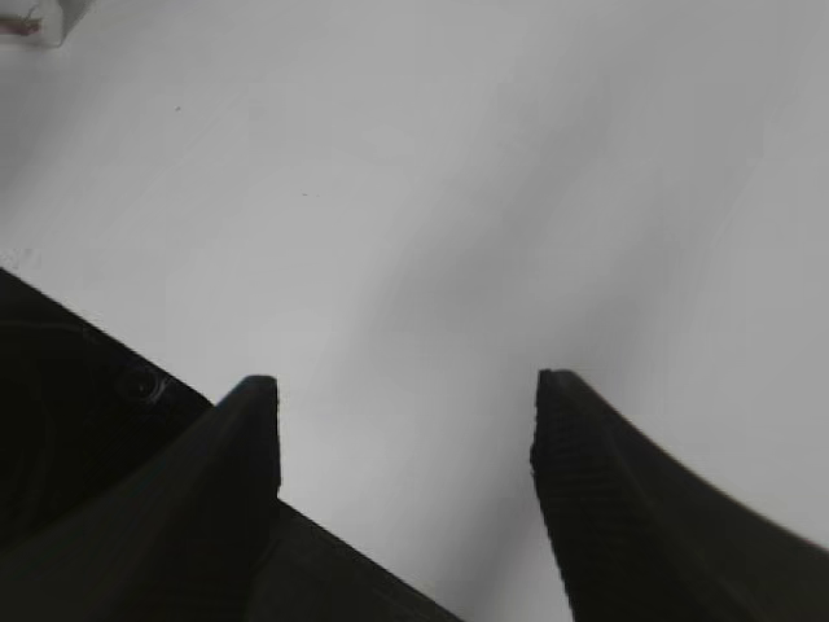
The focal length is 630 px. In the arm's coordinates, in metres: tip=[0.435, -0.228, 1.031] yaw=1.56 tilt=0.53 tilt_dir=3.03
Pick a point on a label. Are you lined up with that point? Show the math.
Label: at (26, 20)
Spot straight below the gripper: (377, 374)
Error right in the picture ≈ -0.210 m
Error up in the picture ≈ 0.213 m
Picture right, in the arm's axes = (cos(yaw), sin(yaw)) = (cos(1.56), sin(1.56)) = (0.011, 1.000)
Picture up, in the arm's axes = (-sin(yaw), cos(yaw)) = (-1.000, 0.011)
Move = error right × picture right + error up × picture up = -0.210 × (0.011, 1.000) + 0.213 × (-1.000, 0.011) = (-0.215, -0.208) m
New position = tip + move = (0.435, -0.228) + (-0.215, -0.208) = (0.220, -0.436) m
Distance to move = √((-0.215)² + (-0.208)²) = 0.299 m
Lined up (within 0.02 m)? 0.299 ≥ 0.02, so no
